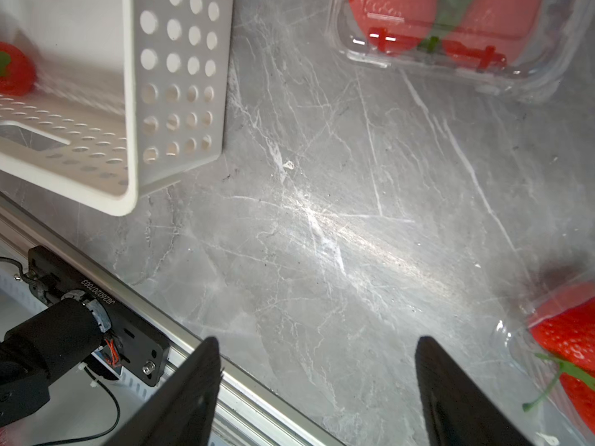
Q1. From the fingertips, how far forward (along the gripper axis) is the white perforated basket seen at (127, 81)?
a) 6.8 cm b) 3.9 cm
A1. a) 6.8 cm

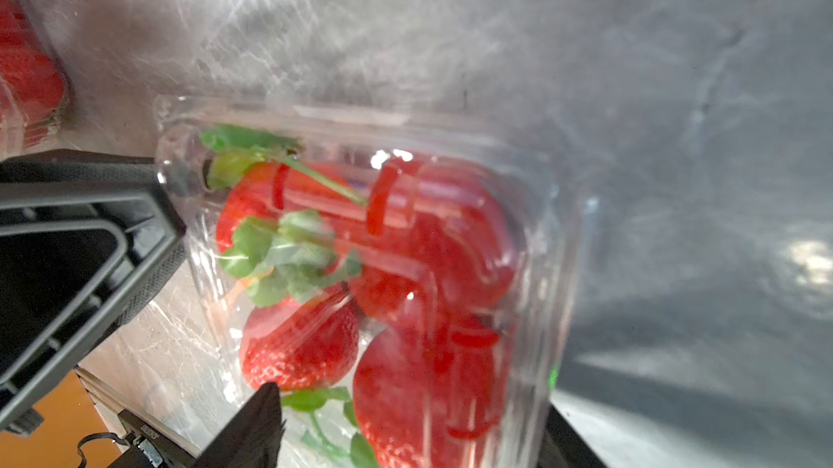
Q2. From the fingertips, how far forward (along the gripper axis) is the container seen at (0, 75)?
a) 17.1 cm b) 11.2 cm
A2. b) 11.2 cm

